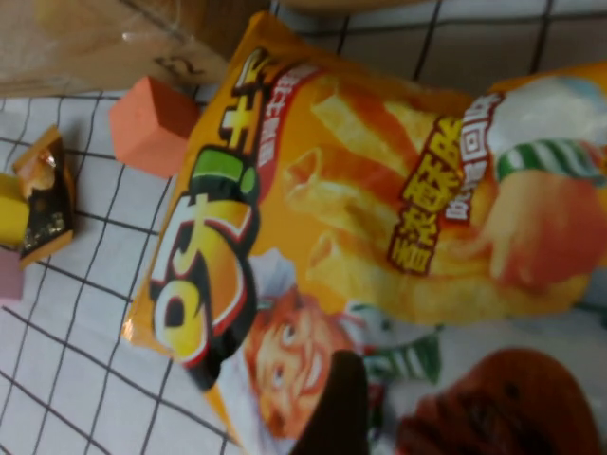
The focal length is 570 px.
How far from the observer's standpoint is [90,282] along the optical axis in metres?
0.337

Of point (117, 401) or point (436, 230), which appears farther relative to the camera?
point (117, 401)

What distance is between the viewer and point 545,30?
0.215 metres

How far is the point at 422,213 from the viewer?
138 millimetres

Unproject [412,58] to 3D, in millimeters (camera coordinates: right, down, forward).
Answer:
(47, -77, 245)

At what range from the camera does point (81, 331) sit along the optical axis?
0.333 metres

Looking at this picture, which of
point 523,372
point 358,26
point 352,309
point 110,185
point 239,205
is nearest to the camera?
point 523,372

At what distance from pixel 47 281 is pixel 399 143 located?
0.289 m

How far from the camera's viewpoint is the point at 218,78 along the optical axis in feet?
0.993

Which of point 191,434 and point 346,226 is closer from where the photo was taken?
point 346,226

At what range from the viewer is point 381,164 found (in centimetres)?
14.6

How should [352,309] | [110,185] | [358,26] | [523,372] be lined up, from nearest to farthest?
[523,372]
[352,309]
[358,26]
[110,185]

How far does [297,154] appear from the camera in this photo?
160 millimetres

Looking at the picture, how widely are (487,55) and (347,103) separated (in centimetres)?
9.7

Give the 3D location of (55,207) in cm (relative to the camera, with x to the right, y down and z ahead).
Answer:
(-15.1, -2.0, 35.7)

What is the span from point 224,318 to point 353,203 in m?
0.052

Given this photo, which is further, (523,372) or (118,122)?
(118,122)

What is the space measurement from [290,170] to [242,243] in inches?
1.01

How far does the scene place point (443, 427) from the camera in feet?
0.370

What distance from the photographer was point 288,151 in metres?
0.162

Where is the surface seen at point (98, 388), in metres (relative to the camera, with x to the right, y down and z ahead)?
(-0.110, 0.080, 0.315)

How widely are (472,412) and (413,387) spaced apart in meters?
0.013
